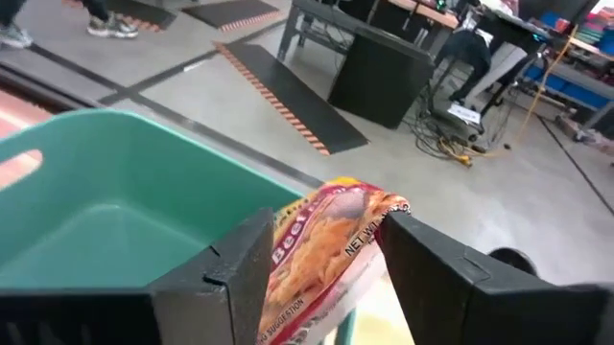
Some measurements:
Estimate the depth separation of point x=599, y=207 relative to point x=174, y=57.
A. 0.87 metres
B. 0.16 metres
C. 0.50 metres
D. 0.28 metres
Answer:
C. 0.50 metres
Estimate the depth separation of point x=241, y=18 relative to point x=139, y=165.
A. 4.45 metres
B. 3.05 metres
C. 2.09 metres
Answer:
B. 3.05 metres
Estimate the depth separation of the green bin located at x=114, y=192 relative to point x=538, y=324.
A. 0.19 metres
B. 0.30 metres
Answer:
A. 0.19 metres
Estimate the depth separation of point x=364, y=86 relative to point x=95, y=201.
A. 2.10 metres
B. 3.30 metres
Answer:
A. 2.10 metres
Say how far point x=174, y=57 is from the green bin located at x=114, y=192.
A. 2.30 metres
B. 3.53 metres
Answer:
A. 2.30 metres
